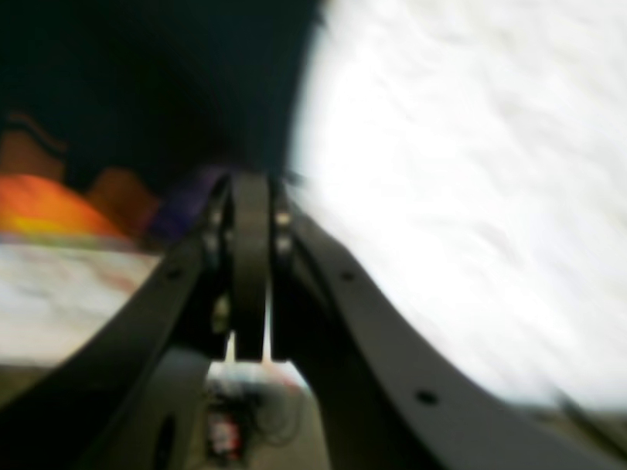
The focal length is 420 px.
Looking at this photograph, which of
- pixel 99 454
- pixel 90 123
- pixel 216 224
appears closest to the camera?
pixel 99 454

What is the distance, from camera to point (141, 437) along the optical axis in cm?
5.7

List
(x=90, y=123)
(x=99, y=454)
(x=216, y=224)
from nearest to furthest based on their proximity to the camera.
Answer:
(x=99, y=454) < (x=216, y=224) < (x=90, y=123)

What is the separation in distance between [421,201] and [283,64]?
9.1 centimetres

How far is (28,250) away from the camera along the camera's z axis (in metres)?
0.201

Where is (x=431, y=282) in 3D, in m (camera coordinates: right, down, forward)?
(0.054, 0.022, 0.205)

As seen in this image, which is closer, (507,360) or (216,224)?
(216,224)

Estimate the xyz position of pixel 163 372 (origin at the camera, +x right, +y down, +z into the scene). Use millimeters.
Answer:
(-24, 22, 64)

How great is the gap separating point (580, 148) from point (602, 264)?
0.052m

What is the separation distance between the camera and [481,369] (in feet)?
0.670

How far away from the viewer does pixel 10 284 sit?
20.1 centimetres

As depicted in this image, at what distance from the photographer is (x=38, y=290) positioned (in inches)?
7.94

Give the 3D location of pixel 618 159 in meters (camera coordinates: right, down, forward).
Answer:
(0.132, -0.033, 0.204)

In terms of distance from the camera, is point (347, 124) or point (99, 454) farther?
point (347, 124)

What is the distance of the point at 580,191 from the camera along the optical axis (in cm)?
20.4

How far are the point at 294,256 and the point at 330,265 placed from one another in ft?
0.034

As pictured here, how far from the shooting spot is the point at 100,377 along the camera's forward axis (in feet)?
0.185

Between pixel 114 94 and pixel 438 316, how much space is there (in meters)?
0.189

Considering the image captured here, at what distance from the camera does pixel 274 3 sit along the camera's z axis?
200 mm

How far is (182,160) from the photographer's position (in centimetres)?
20.2

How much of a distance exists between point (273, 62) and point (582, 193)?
0.495 ft

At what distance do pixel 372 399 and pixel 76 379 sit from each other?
0.043 meters

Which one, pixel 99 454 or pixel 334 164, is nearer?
pixel 99 454
